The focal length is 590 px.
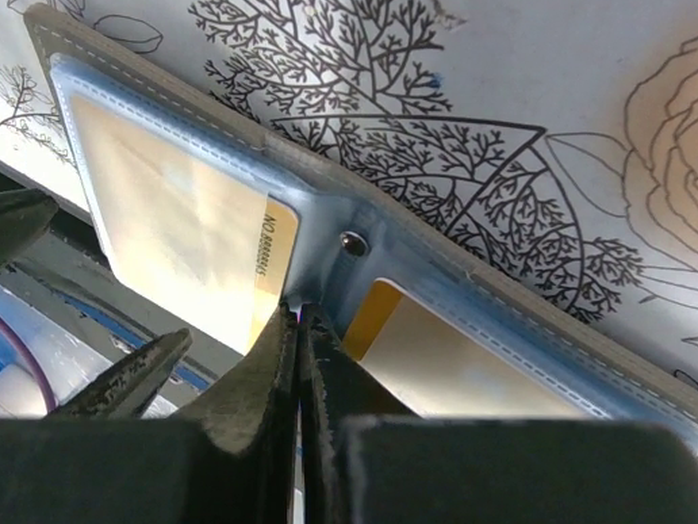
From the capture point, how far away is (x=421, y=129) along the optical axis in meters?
0.09

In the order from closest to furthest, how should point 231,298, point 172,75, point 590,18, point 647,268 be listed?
point 590,18, point 647,268, point 172,75, point 231,298

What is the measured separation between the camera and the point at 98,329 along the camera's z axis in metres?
0.28

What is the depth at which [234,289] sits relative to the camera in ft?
0.48

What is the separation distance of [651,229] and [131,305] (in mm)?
213

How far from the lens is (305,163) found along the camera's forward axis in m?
0.11

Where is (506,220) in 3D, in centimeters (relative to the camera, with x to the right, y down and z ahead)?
(2.5, -0.7, 9.6)

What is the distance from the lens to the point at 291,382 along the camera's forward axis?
0.305 ft

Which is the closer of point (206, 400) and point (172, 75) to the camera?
point (206, 400)

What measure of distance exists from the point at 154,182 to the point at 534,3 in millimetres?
89

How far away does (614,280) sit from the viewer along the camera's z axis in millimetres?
93

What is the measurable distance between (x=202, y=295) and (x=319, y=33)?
0.09 meters

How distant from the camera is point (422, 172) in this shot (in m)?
0.10

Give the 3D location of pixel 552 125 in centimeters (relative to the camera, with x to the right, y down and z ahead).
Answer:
(2.7, -1.8, 8.0)

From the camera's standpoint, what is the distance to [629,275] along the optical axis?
9.1 centimetres

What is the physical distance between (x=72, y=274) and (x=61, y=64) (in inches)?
6.27

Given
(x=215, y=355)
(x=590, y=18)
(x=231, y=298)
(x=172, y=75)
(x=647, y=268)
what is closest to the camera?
(x=590, y=18)

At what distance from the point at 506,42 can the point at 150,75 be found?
0.236 feet

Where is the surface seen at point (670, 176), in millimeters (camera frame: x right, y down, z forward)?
(40, -11, 76)

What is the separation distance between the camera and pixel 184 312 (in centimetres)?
17.8

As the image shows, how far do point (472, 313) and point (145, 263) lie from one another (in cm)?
10.4

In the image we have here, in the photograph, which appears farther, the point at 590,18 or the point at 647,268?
the point at 647,268

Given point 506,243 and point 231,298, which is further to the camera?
point 231,298
